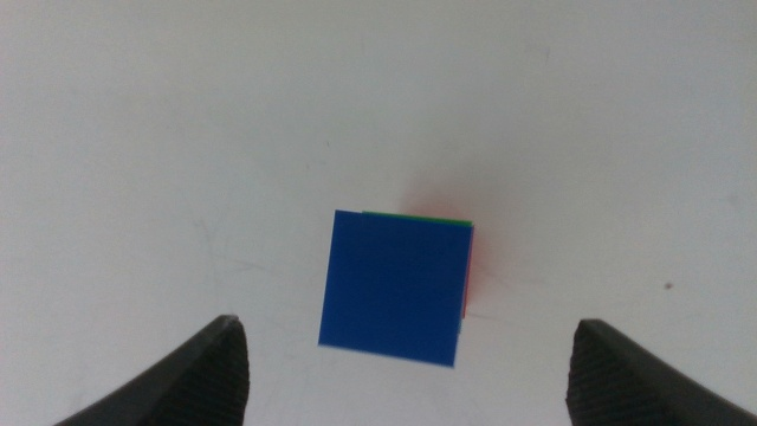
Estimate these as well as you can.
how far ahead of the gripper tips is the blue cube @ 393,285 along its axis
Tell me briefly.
About 7.7cm along the axis.
